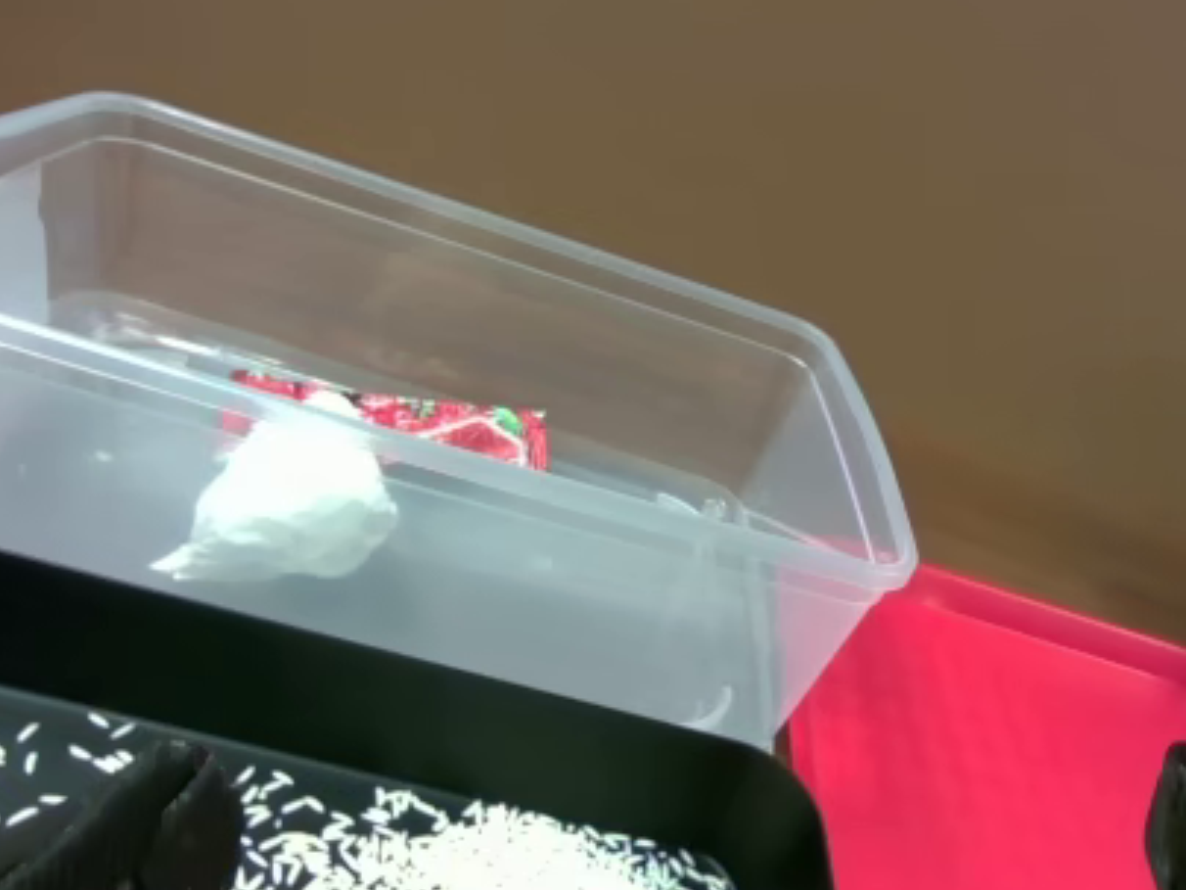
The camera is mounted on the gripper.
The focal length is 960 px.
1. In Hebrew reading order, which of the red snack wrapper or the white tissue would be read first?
the red snack wrapper
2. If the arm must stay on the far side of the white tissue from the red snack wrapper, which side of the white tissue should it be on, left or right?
left
